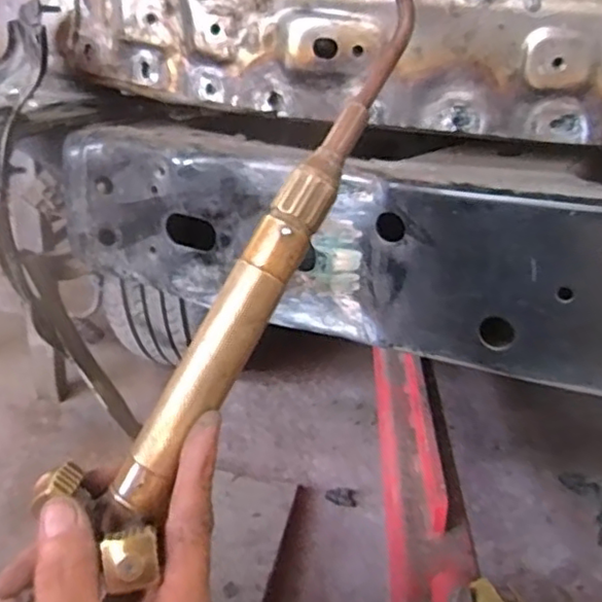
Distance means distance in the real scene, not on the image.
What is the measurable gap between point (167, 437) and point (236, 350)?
0.050 m

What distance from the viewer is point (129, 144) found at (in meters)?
0.445

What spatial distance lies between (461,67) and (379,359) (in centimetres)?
88.6

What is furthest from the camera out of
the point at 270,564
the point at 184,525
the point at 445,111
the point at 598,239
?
the point at 270,564

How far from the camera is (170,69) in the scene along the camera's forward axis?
1.421 feet

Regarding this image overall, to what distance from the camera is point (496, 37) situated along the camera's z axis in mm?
339

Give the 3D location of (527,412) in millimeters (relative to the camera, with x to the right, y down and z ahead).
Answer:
(496, 243, 1419)

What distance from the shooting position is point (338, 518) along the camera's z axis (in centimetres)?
107.6

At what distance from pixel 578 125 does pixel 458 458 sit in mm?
1003

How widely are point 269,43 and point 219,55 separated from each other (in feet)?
0.118

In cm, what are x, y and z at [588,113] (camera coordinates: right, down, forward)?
(15.4, -10.1, 34.1)

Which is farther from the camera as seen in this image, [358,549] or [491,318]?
[358,549]

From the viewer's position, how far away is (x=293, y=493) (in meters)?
1.098

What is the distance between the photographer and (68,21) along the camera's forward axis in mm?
479

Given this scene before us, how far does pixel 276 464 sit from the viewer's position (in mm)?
1188

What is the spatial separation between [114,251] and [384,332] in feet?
0.693

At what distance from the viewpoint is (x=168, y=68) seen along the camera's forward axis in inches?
17.07

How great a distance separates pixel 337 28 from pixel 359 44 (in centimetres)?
1.7

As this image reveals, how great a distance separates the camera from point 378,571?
3.259 feet

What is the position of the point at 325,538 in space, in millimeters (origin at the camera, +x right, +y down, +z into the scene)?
(39, 376, 1032)

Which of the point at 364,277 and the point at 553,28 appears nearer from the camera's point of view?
the point at 553,28

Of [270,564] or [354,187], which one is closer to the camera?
[354,187]

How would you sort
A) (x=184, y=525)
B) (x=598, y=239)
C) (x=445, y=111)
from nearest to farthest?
1. (x=184, y=525)
2. (x=598, y=239)
3. (x=445, y=111)
